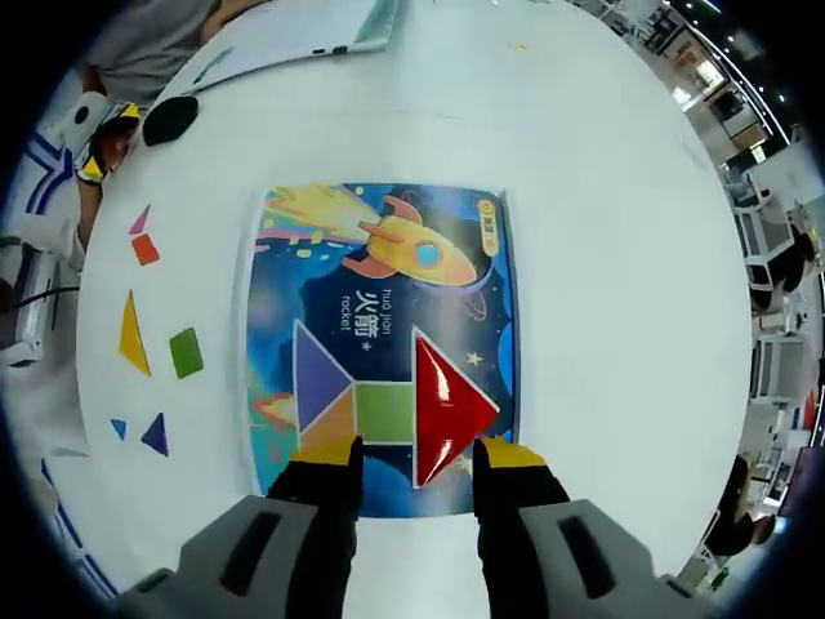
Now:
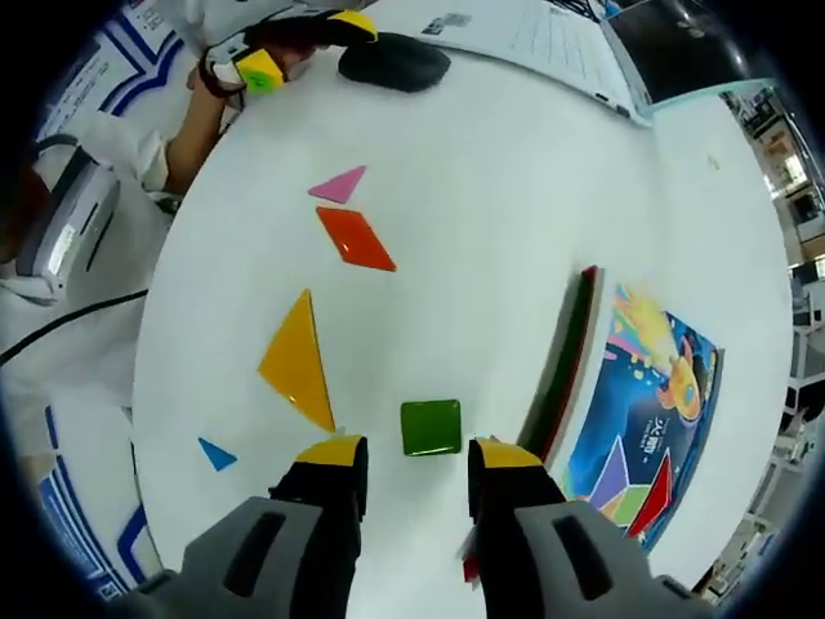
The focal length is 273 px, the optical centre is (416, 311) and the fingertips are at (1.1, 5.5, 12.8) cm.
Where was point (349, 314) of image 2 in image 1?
[145, 295]
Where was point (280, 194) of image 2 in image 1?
[116, 239]
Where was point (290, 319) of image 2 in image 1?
[125, 311]
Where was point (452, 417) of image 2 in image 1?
[192, 340]
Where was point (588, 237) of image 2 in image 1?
[270, 170]
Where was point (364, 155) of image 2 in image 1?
[151, 195]
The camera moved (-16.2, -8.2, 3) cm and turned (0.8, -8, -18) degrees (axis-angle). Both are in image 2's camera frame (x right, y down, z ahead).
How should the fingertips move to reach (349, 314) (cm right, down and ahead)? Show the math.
Same point in image 1: (145, 295)
Lens distortion: too large to triangulate
Depth by eye ≈ 14.8 cm
Right of the camera = (x - centre x) × depth / focal length = (349 - 416) × 14.8 / 273 = -3.6 cm
Down from the camera = (y - centre y) × depth / focal length = (314 - 311) × 14.8 / 273 = 0.2 cm
From the fingertips = (right, down, depth) - fingertips = (-3.6, 0.2, 14.8) - (1.1, 5.5, 12.8) = (-4.7, -5.3, 2.0) cm
Between the fingers? no
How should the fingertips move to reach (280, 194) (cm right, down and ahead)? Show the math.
Same point in image 1: (116, 239)
Lens distortion: too large to triangulate
Depth by eye ≈ 15.7 cm
Right of the camera ≈ -9.3 cm
Down from the camera ≈ -8.1 cm
From the fingertips = (right, down, depth) - fingertips = (-9.3, -8.1, 15.7) - (1.1, 5.5, 12.8) = (-10.4, -13.6, 2.9) cm
Between the fingers? no
